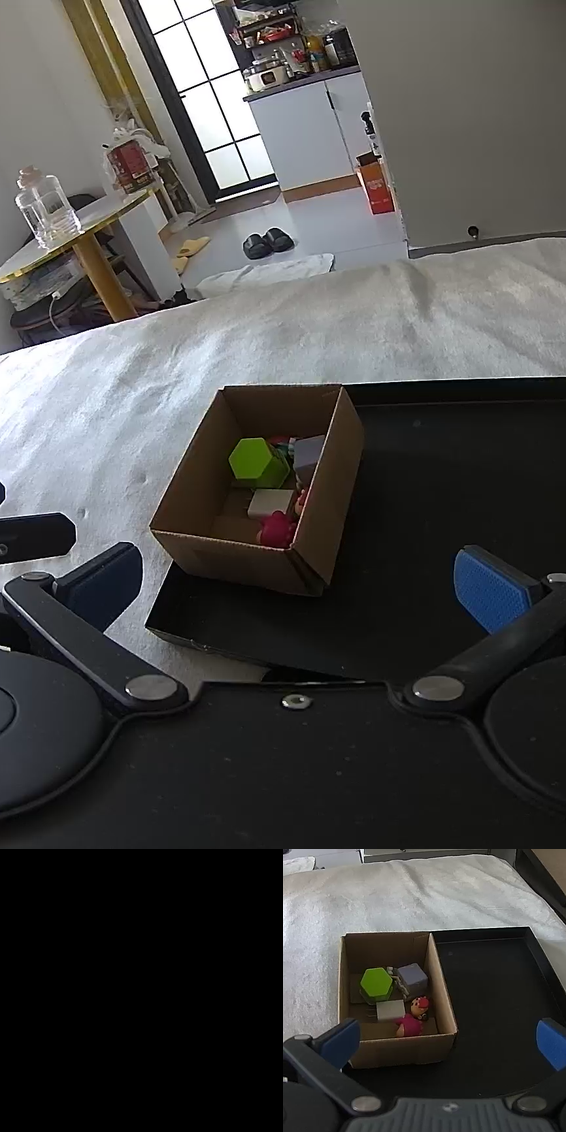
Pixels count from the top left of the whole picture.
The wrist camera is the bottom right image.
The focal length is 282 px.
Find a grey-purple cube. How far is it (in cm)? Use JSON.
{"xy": [413, 976], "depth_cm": 45.3}
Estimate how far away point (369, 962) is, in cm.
48.0
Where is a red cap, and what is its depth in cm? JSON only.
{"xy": [423, 1003], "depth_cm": 42.7}
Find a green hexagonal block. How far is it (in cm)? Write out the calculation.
Pixel: (375, 983)
Edge pixels: (374, 968), (378, 1001)
Size in the image = √((378 − 374)² + (1001 − 968)²) = 33 px
Physical size ≈ 5.3 cm
Depth = focal length × physical size ÷ size in the image = 282 × 5.3 ÷ 33 = 45.3 cm
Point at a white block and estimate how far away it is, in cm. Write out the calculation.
Pixel: (391, 1010)
Edge pixels: (377, 1012), (404, 1007)
Size in the image = √((404 − 377)² + (1012 − 1007)²) = 27 px
Physical size ≈ 4.4 cm
Depth = focal length × physical size ÷ size in the image = 282 × 4.4 ÷ 27 = 46.0 cm
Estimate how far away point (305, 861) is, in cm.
166.1
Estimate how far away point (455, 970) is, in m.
0.55
